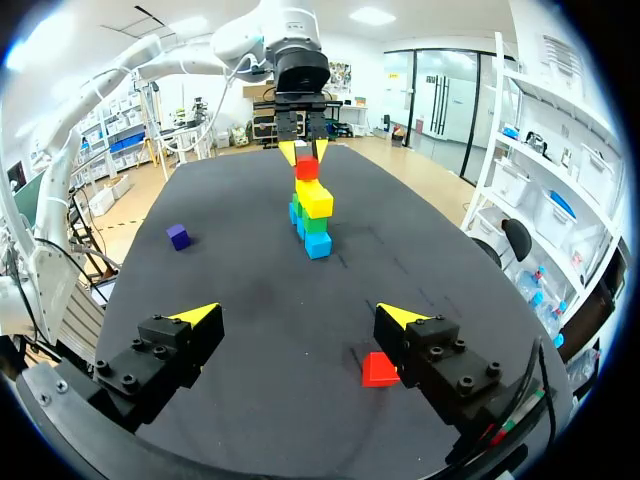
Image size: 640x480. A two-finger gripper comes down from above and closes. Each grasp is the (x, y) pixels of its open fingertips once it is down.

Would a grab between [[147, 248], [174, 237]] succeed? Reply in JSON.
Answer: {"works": false, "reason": "finger_hits_object"}

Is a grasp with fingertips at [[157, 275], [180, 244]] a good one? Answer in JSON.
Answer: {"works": false, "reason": "finger_hits_object"}

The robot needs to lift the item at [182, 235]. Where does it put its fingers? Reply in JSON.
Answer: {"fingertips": [[167, 255], [190, 229]]}

